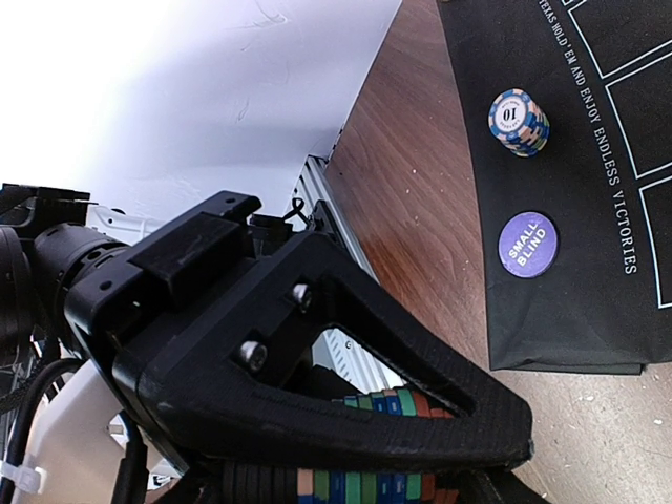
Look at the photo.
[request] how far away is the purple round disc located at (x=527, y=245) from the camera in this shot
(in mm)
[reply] 227
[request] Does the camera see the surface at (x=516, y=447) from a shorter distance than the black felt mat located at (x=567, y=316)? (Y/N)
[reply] Y
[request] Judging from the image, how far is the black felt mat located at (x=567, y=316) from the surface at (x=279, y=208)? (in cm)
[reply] 58.5
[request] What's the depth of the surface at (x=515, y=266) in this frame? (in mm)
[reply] 232
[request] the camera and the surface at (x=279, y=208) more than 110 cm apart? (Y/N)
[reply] N
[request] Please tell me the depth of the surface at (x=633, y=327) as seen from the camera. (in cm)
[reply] 15.3
